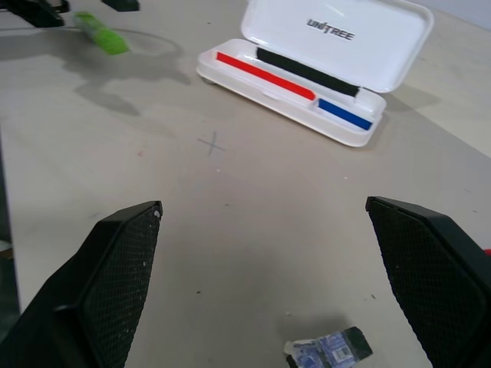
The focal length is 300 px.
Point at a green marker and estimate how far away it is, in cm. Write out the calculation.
Position in the image: (102, 34)
Endpoints: (93, 42), (106, 26)
Size in pixels = √((106 − 93)² + (42 − 26)²) = 21 px
Real size ≈ 2.4 cm
Depth = focal length × real size / size in pixels = 300 × 2.4 / 21 = 34.3 cm
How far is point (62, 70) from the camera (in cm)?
30.9
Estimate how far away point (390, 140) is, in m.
0.309
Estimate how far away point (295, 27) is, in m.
0.344
